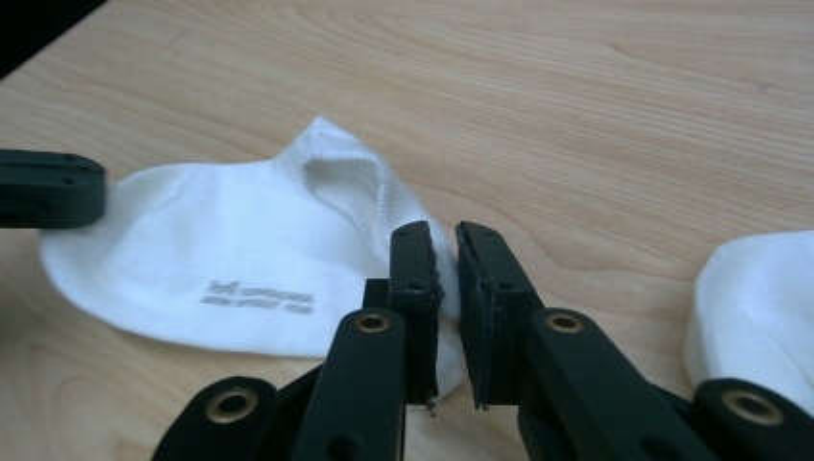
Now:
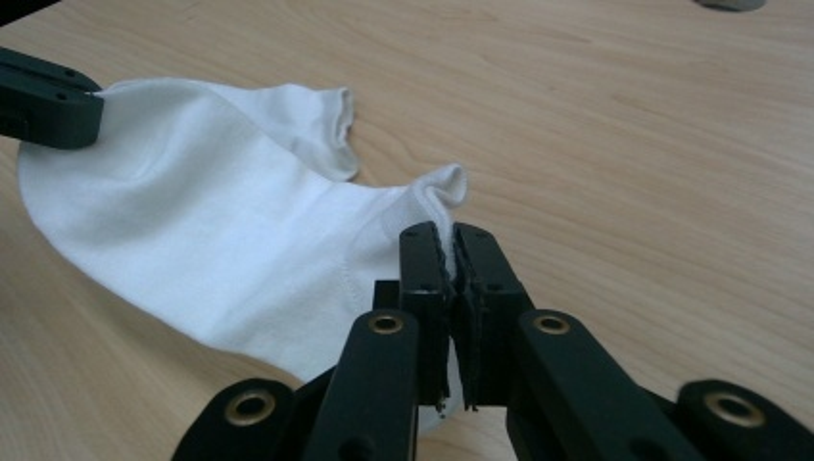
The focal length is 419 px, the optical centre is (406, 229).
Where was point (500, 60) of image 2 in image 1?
[642, 46]
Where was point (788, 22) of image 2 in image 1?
out of view
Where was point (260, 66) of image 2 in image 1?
[275, 113]
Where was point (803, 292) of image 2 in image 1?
out of view
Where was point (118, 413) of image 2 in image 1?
out of view
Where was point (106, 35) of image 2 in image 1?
[81, 97]
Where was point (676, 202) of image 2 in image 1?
out of view
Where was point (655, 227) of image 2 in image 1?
out of view
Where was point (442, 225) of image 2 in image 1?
moved
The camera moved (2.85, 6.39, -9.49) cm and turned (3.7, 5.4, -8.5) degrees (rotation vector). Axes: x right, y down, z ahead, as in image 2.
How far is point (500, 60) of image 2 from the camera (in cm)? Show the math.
In image 1: (642, 46)
Lens distortion: small
Without the rotation = (642, 46) rotated by (-3.7, -5.4, 8.5) degrees = (608, 116)
Parallax in x = 608 - 500 = 108 px
Pixels from centre = 608 - 406 = 202 px
Depth = (focal length · move right - pixels from centre · move ahead) / parallax = (419 · 2.85 - 202 · (-9.49)) / 108 = (1194.15 - (-1916.98)) / 108 = 3111.13 / 108 = 28.8 cm
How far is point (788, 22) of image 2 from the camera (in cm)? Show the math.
In image 1: out of view, so can't triangulate
Estimated depth ≈ 27.9 cm
